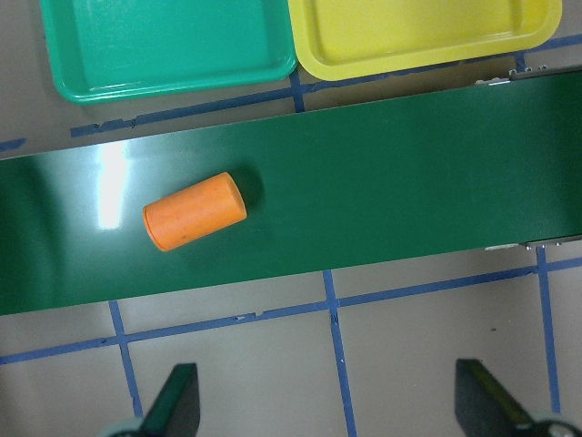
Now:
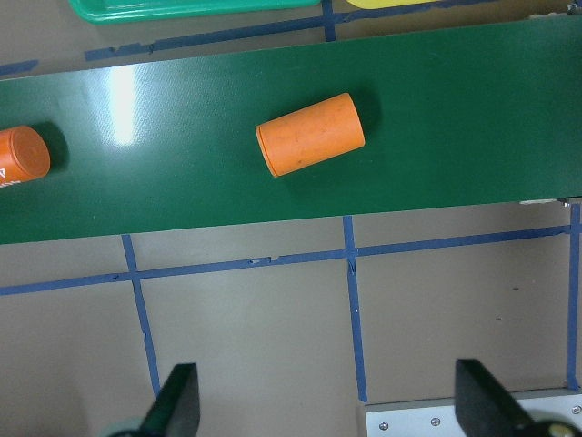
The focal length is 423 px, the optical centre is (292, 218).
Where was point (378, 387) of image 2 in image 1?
[369, 436]
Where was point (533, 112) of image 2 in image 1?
[487, 166]
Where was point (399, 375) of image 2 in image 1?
[389, 423]
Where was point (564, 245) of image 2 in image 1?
[534, 285]
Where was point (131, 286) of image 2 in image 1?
[118, 349]
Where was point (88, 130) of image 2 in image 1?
[74, 204]
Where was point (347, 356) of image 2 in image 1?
[336, 407]
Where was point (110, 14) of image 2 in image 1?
[93, 95]
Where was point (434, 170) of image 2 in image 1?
[401, 224]
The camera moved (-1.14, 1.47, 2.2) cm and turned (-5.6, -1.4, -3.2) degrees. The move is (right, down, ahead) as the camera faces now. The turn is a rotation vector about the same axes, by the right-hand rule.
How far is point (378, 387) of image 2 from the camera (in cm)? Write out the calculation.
Same point in image 1: (369, 436)
Lens distortion: small
Corrected for the turn = (369, 436) rotated by (5.6, 1.4, 3.2) degrees = (365, 391)
Shift in x = 365 - 378 = -13 px
Pixels from centre = 365 - 292 = 73 px
Depth = (focal length * move right - pixels from centre * move ahead) / shift = (423 * (-1.14) - 73 * 2.2) / (-13) = (-482.22 - 160.6) / (-13) = -642.82 / (-13) = 49.4 cm
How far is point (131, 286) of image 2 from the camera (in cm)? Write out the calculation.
Same point in image 1: (118, 349)
Lens distortion: small
Corrected for the turn = (118, 349) rotated by (5.6, 1.4, 3.2) degrees = (128, 295)
Shift in y = 295 - 286 = 9 px, too small to triangulate
Estimated depth ≈ 48.4 cm
